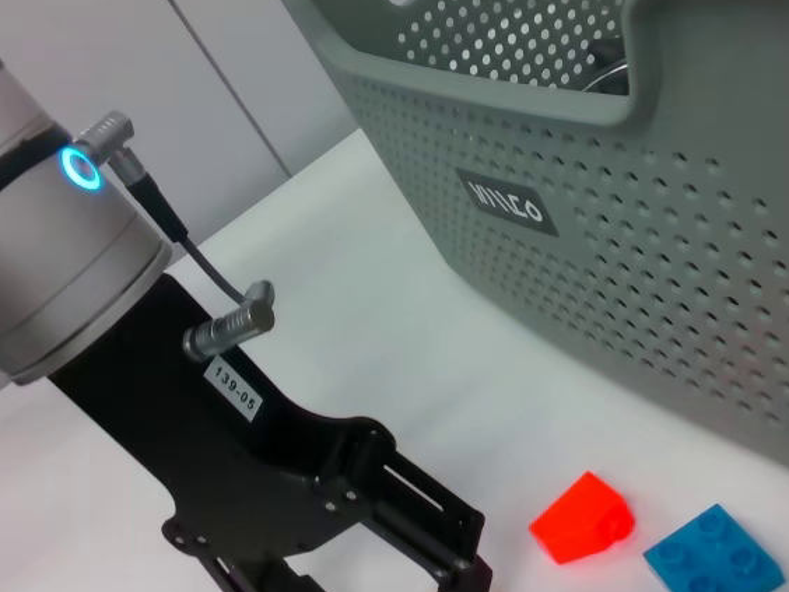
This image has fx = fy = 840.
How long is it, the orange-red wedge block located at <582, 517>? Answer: Around 3 centimetres.
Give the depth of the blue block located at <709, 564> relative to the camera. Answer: Around 27 centimetres.
